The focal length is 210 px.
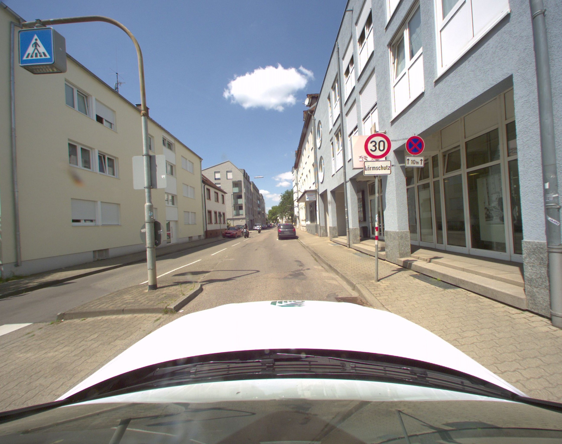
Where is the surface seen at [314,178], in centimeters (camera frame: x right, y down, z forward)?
(285, -411, 2054)

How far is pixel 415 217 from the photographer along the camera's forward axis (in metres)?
7.62

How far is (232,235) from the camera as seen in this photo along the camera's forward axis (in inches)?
1044

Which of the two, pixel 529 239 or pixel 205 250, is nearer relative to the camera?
pixel 529 239

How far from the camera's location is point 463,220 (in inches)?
226

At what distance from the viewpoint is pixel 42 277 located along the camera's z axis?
7369mm

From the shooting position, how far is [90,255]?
10557 mm

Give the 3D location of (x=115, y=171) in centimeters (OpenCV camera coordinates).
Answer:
(-1018, -294, 1262)

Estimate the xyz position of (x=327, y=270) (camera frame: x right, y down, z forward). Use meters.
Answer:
(1.35, 1.58, 6.74)

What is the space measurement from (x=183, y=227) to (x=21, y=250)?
505 inches

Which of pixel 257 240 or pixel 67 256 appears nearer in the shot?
pixel 67 256

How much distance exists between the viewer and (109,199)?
1189 centimetres

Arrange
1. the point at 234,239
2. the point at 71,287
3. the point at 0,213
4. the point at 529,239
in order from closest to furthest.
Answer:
the point at 529,239, the point at 71,287, the point at 0,213, the point at 234,239

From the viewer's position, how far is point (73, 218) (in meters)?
9.96

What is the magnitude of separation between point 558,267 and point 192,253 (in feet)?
45.5

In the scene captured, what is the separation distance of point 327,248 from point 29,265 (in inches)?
486

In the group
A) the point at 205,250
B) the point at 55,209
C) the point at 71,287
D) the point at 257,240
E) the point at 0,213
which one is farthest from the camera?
the point at 257,240

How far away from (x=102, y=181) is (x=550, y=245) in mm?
16150

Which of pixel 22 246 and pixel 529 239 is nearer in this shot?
pixel 529 239

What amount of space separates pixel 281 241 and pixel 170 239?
9.73m

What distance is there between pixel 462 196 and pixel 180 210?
20.5 m

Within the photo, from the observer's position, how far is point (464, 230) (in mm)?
5729

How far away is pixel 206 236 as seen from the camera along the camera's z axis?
1018 inches
